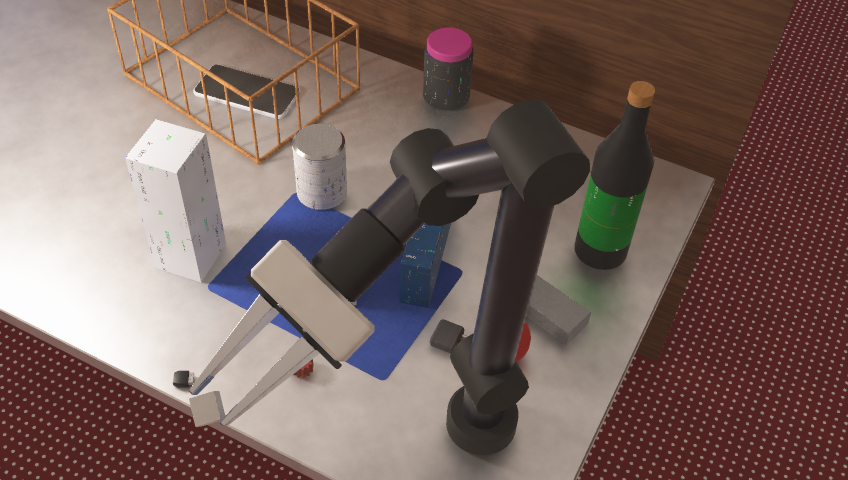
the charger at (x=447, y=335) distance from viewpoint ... 131cm.
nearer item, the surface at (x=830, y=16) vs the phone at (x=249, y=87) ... The phone at (x=249, y=87).
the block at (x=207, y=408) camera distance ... 96cm.
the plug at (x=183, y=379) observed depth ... 126cm.
